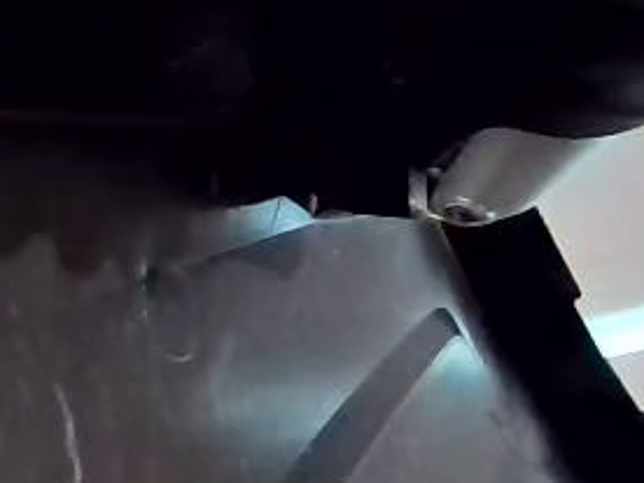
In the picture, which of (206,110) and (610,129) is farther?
(206,110)

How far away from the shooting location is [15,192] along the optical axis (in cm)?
8.8

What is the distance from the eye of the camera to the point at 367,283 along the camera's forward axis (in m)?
0.145

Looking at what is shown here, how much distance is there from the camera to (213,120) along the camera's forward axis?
0.395ft

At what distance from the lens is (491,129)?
0.085 m

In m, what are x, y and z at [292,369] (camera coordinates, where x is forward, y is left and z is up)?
(0.119, 0.005, -0.021)

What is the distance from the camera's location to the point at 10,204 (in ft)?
0.285

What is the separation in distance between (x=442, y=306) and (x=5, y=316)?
0.324 ft

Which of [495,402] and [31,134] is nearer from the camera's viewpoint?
[31,134]

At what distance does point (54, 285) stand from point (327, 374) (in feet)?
0.167

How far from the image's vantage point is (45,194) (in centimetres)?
9.2

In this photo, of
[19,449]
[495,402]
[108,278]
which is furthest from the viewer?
[495,402]

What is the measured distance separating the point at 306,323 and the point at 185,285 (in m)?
0.025

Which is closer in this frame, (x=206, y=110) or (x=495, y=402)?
(x=206, y=110)

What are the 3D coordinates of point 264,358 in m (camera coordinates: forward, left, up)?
(0.117, 0.010, -0.019)

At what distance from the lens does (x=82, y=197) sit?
9.8 cm

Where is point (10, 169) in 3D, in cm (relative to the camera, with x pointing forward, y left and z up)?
(8.8, 4.2, 1.0)

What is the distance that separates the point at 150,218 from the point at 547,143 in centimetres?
5.7

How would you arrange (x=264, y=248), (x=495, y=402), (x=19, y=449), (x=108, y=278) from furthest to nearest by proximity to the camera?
(x=495, y=402), (x=264, y=248), (x=108, y=278), (x=19, y=449)

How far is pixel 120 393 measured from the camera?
0.093m

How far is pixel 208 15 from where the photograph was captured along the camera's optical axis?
0.103 m
